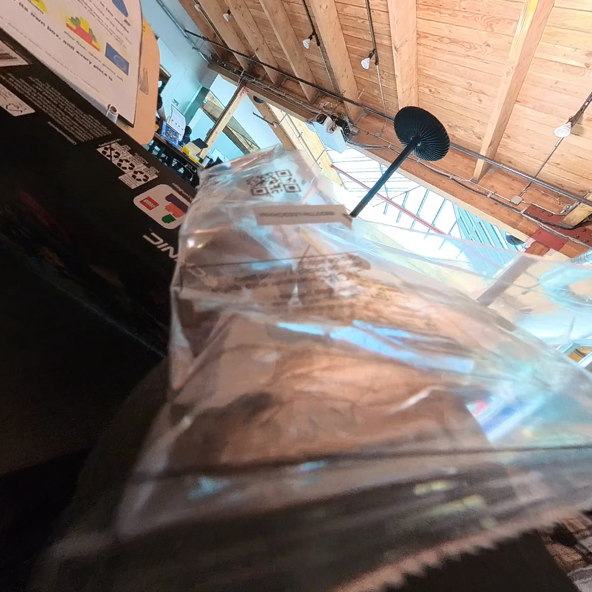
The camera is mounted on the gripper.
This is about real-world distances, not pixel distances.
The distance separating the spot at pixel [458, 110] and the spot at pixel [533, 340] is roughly 4434 mm.
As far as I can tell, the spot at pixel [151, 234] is 207 mm from the camera.
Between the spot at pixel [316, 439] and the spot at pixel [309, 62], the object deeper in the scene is the spot at pixel [309, 62].
